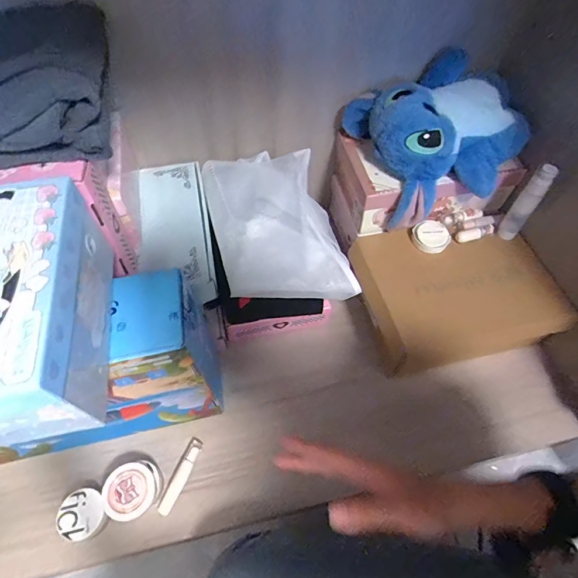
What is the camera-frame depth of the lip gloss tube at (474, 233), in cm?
69.0
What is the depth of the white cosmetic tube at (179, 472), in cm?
58.4
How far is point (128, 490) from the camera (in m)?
0.532
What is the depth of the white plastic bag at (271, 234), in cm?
65.7
